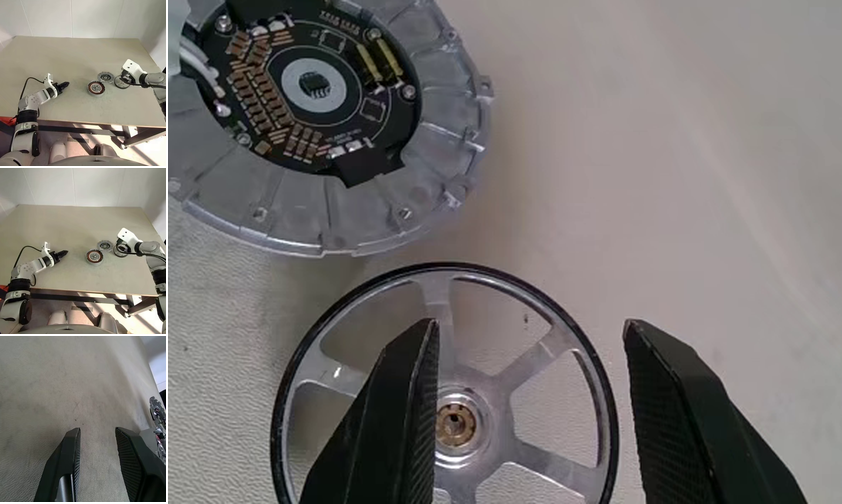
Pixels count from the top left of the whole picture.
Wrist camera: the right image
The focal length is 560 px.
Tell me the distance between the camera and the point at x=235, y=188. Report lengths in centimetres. About 11.6 cm.
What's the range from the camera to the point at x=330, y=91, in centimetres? About 13.6 cm.
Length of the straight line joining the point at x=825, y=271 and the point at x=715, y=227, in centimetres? About 7.7 cm.
